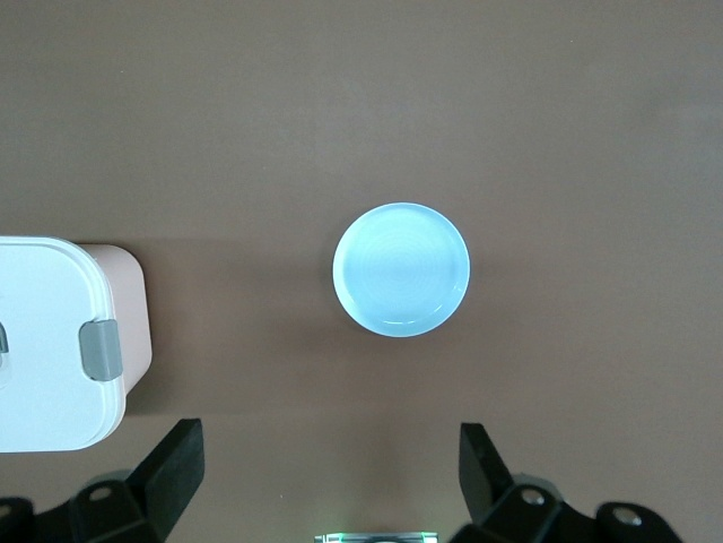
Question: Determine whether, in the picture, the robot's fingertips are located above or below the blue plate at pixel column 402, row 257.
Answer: below

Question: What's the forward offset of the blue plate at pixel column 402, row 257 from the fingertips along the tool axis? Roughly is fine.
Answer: 44 cm

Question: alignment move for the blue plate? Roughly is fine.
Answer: right by 7 cm, then up by 3 cm

